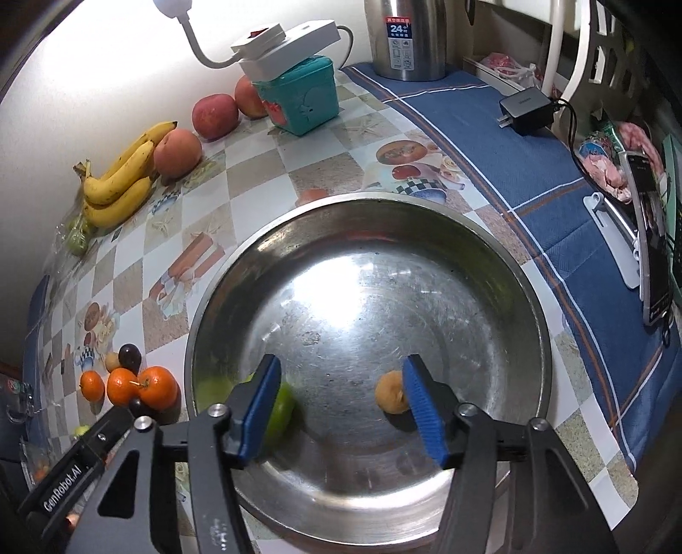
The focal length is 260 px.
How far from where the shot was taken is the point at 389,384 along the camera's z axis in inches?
5.53

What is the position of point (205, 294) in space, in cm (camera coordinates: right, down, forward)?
(-9.7, 0.1, 17.1)

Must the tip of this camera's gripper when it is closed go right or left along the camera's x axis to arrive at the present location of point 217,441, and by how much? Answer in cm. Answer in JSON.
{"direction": "left", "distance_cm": 3.6}

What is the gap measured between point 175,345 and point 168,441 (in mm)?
166

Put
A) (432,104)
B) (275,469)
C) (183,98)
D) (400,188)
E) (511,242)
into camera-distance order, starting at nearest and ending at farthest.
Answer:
1. (275,469)
2. (511,242)
3. (400,188)
4. (432,104)
5. (183,98)

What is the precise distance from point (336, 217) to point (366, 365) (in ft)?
0.35

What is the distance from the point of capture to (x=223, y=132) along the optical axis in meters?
0.31

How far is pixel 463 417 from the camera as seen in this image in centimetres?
6.9

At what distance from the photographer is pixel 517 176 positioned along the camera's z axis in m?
0.20

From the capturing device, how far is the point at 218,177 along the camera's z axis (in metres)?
0.27

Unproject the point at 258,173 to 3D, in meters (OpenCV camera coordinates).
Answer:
(-0.089, -0.130, 0.254)

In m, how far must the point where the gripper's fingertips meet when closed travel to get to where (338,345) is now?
0.05

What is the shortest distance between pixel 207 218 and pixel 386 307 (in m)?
0.20

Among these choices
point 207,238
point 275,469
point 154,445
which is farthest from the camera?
point 207,238

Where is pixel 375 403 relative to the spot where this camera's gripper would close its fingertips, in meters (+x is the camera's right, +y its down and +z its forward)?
(0.022, 0.034, 0.027)

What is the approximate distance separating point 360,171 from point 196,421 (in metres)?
0.23

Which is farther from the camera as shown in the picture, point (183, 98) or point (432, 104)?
point (183, 98)

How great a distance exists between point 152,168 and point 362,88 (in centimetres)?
34.0

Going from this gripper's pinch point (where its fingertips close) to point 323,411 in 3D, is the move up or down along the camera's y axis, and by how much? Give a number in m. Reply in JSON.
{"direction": "down", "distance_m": 0.041}

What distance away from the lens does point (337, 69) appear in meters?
0.35

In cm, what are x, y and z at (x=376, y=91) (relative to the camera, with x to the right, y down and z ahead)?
(5.3, -29.2, 29.2)

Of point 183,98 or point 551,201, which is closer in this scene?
point 551,201

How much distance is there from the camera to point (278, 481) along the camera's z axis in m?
0.14

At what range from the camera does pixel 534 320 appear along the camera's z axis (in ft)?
0.41

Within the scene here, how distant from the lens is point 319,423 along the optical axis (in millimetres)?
157

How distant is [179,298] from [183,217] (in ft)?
0.34
